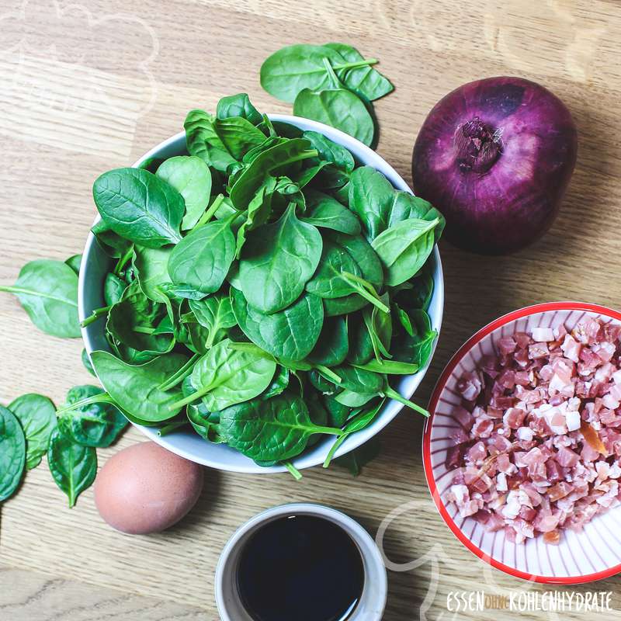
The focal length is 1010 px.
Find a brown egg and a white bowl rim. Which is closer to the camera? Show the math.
Brown egg: pixel (147, 488), depth ≈ 52.9 cm
White bowl rim: pixel (388, 406), depth ≈ 47.9 cm
Depths: 47.9 < 52.9
Closer: white bowl rim
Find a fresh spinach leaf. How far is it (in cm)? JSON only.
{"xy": [269, 428], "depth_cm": 46.6}
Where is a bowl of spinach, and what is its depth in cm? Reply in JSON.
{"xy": [261, 289], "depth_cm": 44.4}
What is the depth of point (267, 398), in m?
0.47
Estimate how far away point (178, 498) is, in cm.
53.4
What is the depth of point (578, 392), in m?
0.54
